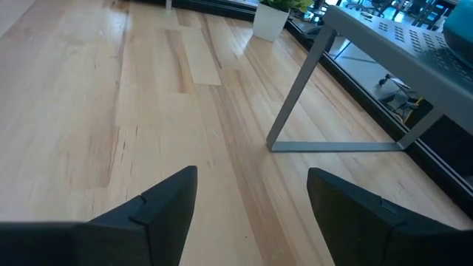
* **L/R offset from the jaws to the small grey metal stand near (408, 48) (cm; count left as positive):** -8.6
* **remaining fingertip advance to the small grey metal stand near (408, 48) (cm):** 4.7
* **wrist image vertical delta from the gripper axis to the small grey metal stand near (408, 48) (cm; count down as positive):** -5.4
